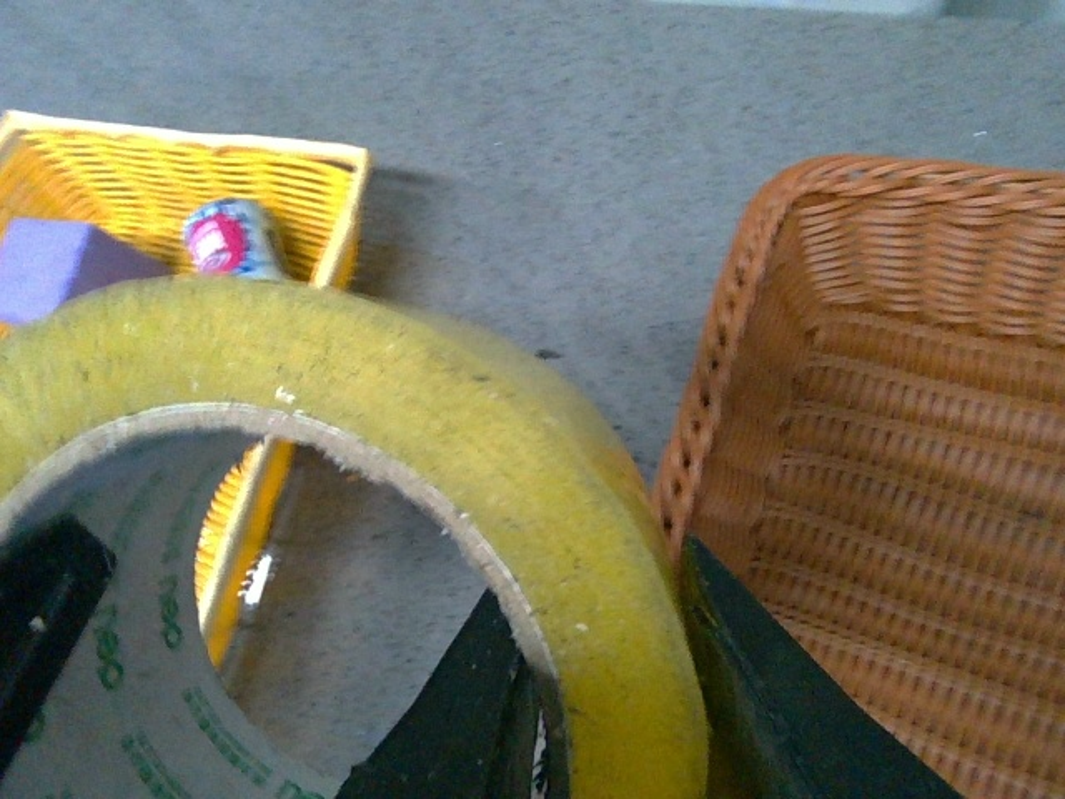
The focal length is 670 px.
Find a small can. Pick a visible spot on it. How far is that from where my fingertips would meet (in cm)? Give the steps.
Where the fingertips would meet: pixel (585, 556), depth ≈ 10.0 cm
Small can: pixel (230, 233), depth ≈ 34.0 cm
Forward = object depth − fingertip depth = 34.0 − 10.0 = 24.0 cm
Right of the fingertips ≈ -16.4 cm
Down from the fingertips ≈ -11.2 cm
Straight-line distance = √(forward² + right² + down²) = √(24.0² + (-16.4)² + (-11.2)²) = 31.2 cm
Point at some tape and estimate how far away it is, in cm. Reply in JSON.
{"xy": [135, 395], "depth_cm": 7.2}
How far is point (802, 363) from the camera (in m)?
0.280
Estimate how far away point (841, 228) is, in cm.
25.4
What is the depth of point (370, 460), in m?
0.070
